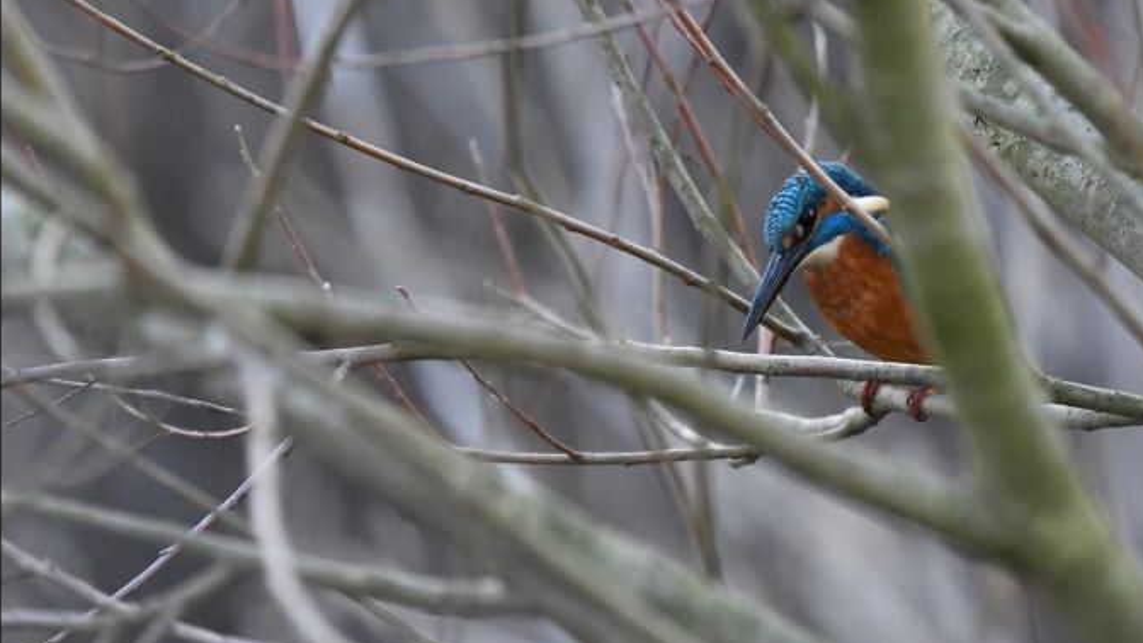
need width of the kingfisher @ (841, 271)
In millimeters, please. 58 millimeters
